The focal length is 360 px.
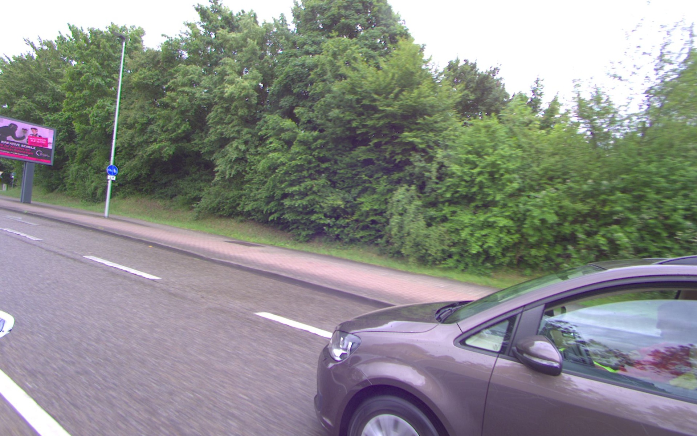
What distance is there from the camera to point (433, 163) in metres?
14.1

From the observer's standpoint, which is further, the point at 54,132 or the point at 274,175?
the point at 54,132

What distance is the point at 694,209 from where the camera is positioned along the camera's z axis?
1026cm

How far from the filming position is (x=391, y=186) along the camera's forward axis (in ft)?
56.8

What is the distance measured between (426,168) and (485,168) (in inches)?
91.5

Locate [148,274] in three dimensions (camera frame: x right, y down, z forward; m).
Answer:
(-4.43, 0.98, 7.87)

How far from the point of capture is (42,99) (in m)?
32.9

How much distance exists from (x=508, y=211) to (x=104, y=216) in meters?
22.9

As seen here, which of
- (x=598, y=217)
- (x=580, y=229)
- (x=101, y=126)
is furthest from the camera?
(x=101, y=126)

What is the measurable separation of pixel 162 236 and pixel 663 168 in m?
18.1

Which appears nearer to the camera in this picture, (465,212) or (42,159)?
(465,212)

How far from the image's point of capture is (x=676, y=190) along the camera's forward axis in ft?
34.2

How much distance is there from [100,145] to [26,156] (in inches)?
257

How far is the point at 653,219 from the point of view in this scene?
10.9 meters

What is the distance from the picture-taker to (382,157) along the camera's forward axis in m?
16.0

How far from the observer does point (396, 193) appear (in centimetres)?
1429

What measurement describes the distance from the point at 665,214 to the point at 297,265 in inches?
433

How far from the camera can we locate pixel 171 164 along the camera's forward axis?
27.6 meters

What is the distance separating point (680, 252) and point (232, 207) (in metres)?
20.8

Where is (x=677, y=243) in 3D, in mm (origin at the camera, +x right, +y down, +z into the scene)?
(9752, 439, 10659)

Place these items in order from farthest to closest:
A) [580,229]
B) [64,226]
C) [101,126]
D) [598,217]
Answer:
[101,126]
[64,226]
[598,217]
[580,229]

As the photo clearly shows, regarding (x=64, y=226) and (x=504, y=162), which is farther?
(x=64, y=226)

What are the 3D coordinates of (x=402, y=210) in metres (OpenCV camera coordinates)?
(2.23, -0.70, 15.23)
